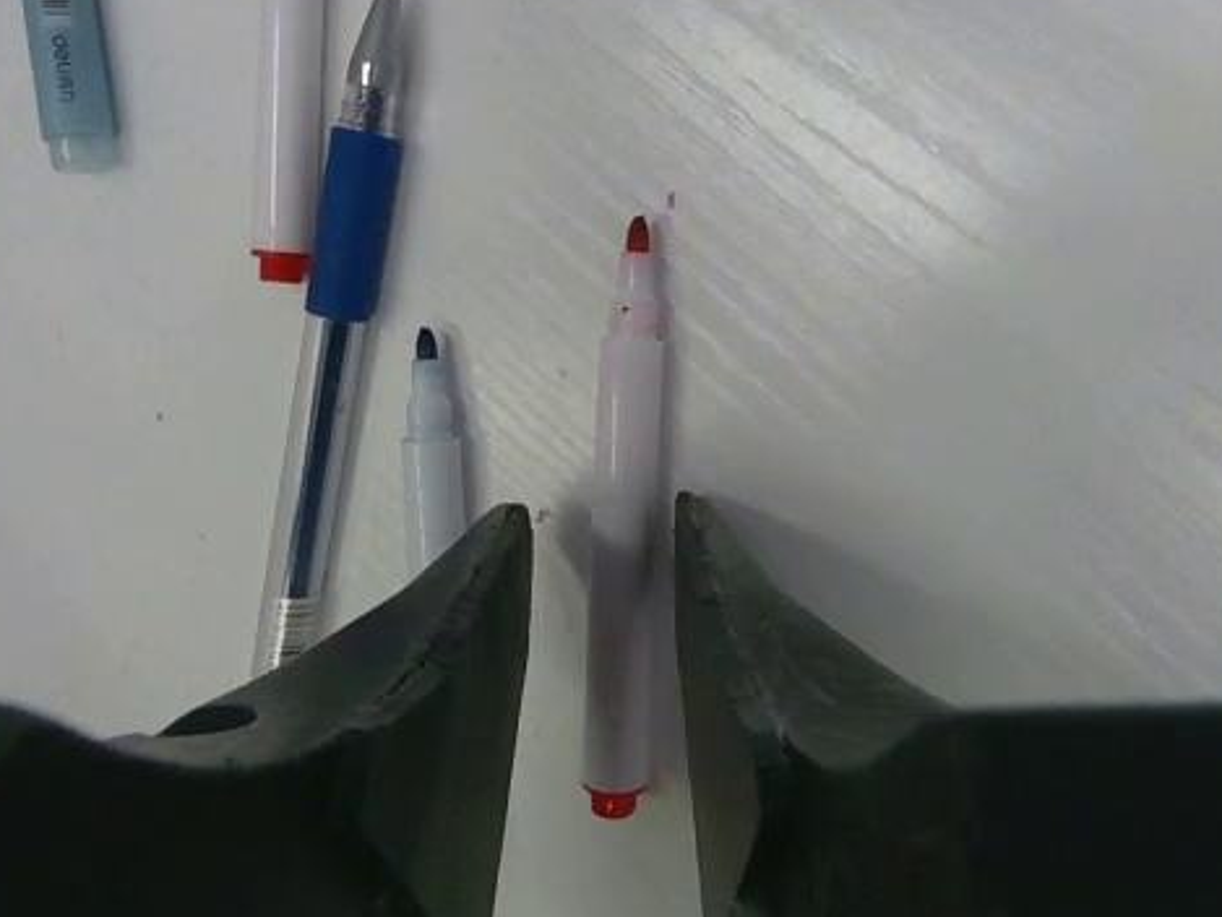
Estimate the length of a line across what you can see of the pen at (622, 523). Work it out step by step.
Real span ~ 8.7 cm
Endpoints: (611, 816), (635, 220)
Span in pixels = sqrt((635 - 611)**2 + (816 - 220)**2) = 596 px
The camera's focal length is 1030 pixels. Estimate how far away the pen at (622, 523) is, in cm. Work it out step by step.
Distance from the camera = focal length * real span / span in pixels = 1030 * 8.7 / 596 = 15.0 cm
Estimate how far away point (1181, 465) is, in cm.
12.5
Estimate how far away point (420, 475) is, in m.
0.16
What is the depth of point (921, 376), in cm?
13.5
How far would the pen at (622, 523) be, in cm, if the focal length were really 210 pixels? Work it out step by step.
Distance from the camera = focal length * real span / span in pixels = 210 * 8.7 / 596 = 3.1 cm
